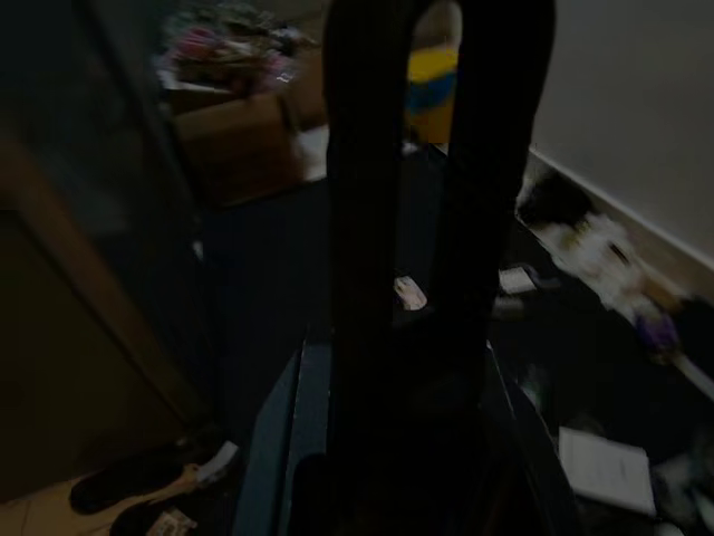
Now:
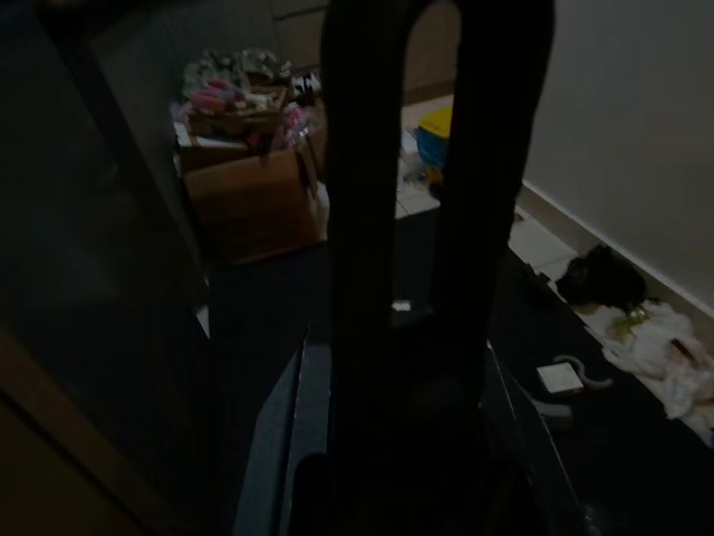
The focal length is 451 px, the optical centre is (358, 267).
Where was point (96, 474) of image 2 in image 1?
[127, 334]
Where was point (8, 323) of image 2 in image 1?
[57, 193]
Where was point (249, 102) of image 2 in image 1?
[230, 49]
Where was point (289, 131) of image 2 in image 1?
[269, 76]
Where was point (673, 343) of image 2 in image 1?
[608, 245]
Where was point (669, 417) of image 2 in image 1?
[603, 304]
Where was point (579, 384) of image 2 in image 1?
[531, 285]
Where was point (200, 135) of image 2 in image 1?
[185, 80]
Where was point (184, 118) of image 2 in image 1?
[168, 65]
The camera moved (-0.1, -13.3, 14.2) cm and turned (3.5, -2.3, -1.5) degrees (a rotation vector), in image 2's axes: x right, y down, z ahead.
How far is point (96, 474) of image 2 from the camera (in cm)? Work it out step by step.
In image 1: (127, 334)
Lens distortion: small
Without the rotation = (127, 334) rotated by (-3.5, 2.3, 1.5) degrees = (145, 355)
Disparity in y = 355 - 474 = -119 px
Pixels from centre = 355 - 267 = 88 px
Depth = (focal length × move down - pixels from centre × move ahead) / disparity = (451 × (-13.3) - 88 × 14.2) / (-119) = (-5998.3 - 1249.6) / (-119) = -7247.9 / (-119) = 60.9 cm
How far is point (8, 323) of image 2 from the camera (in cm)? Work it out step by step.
In image 1: (57, 193)
Lens distortion: small
Without the rotation = (57, 193) rotated by (-3.5, 2.3, 1.5) degrees = (86, 215)
Disparity in y = 215 - 323 = -108 px
Pixels from centre = 215 - 267 = -52 px
Depth = (focal length × move down - pixels from centre × move ahead) / disparity = (451 × (-13.3) - (-52) × 14.2) / (-108) = (-5998.3 - (-738.4)) / (-108) = -5259.9 / (-108) = 48.7 cm
